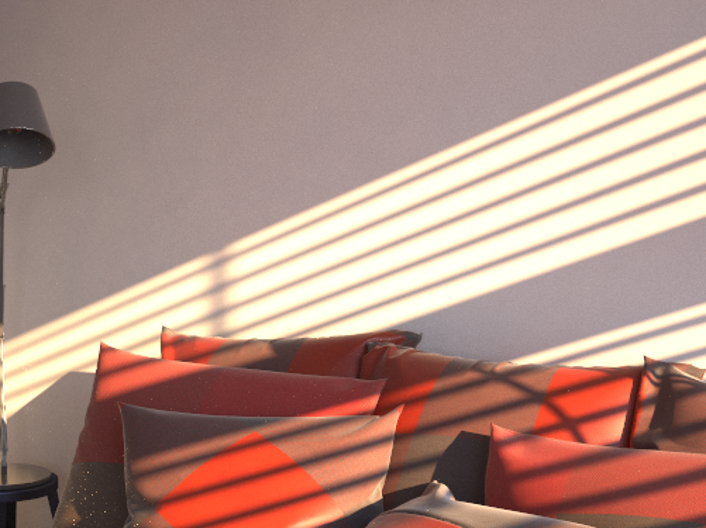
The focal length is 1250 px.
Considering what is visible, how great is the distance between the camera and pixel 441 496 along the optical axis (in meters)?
2.29

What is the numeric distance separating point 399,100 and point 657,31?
0.65 metres

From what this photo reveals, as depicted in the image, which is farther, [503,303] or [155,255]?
[155,255]

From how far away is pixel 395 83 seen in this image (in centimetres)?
312

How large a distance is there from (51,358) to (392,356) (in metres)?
1.45

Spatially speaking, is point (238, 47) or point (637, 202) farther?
point (238, 47)

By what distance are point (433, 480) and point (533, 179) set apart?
771 millimetres

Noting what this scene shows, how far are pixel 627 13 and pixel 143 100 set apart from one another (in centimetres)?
144

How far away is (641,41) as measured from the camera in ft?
9.09

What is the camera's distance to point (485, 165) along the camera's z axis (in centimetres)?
299

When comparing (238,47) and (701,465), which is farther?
(238,47)

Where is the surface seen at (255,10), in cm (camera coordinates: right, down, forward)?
(-26, -67, 335)

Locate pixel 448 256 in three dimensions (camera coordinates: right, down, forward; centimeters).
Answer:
(23, -2, 305)

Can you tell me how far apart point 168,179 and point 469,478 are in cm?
144

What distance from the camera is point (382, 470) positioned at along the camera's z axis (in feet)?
8.42

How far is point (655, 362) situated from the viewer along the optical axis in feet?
8.51

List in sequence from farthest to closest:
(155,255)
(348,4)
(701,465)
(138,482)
1. (155,255)
2. (348,4)
3. (138,482)
4. (701,465)

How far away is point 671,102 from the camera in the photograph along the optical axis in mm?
2739

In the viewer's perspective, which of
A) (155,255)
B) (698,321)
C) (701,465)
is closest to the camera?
(701,465)

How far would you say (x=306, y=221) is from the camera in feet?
10.8

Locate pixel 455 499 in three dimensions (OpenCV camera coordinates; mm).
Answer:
(207, 476, 2521)

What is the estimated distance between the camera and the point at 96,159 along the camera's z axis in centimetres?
371

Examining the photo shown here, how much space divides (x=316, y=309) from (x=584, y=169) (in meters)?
0.81
